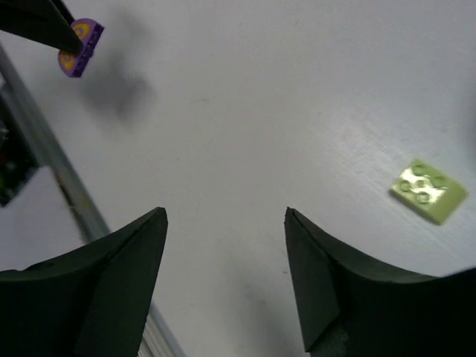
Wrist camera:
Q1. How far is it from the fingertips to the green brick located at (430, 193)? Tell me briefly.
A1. Measured at the fingertips, my distance to the green brick located at (430, 193) is 17.3 centimetres.

